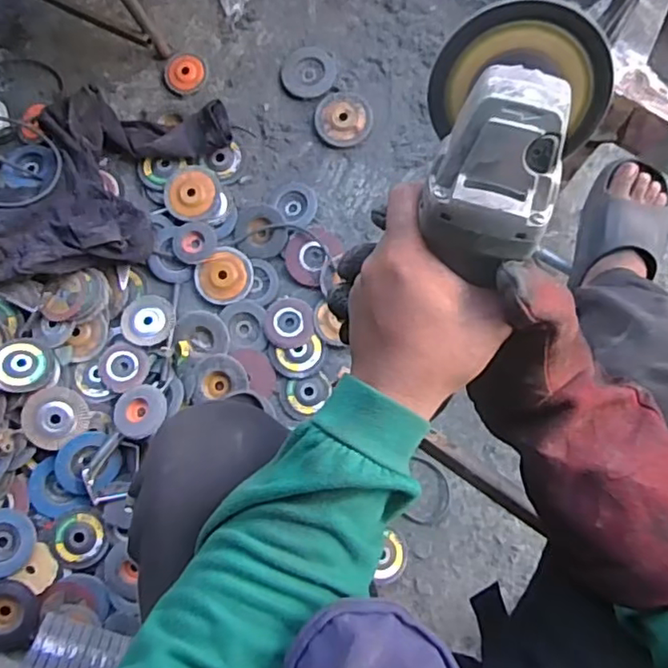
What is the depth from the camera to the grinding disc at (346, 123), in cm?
100.4
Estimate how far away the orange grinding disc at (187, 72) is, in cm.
103.5
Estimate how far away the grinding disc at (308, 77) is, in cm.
103.1
